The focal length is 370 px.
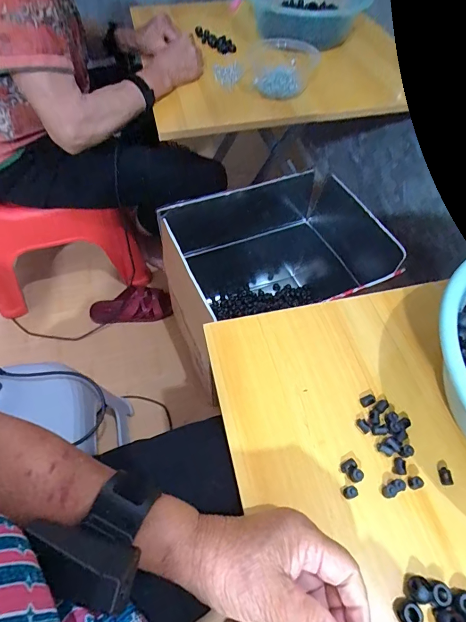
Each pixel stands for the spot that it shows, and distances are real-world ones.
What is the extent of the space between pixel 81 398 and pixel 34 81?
1.692 feet

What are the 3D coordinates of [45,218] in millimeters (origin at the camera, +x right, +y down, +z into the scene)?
(-418, -207, 827)

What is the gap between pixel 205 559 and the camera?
24.5 cm

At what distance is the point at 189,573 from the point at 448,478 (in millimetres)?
243

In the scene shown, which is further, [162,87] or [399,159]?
[399,159]

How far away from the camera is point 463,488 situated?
1.097 ft

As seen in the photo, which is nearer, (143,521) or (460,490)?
(143,521)

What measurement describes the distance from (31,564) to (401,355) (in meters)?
0.377

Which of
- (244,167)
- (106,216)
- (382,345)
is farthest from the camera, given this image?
(244,167)

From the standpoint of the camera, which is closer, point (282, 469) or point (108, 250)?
point (282, 469)

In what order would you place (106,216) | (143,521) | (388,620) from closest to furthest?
(143,521)
(388,620)
(106,216)

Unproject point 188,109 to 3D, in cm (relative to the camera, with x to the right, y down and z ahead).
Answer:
(-9.5, -43.5, 80.3)

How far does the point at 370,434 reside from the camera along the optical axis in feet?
1.186

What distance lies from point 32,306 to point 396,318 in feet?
3.210

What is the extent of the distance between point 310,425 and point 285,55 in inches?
30.88

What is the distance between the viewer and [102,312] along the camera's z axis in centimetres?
101.9

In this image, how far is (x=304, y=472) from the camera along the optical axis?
343mm

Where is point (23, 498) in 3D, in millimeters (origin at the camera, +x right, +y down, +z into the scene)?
(-133, 119, 235)

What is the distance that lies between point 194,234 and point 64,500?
65.6 cm

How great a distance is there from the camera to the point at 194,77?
0.796 metres

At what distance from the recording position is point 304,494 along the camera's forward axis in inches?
13.05

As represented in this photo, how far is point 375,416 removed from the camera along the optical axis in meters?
0.369

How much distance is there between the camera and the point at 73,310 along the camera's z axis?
105.0 centimetres
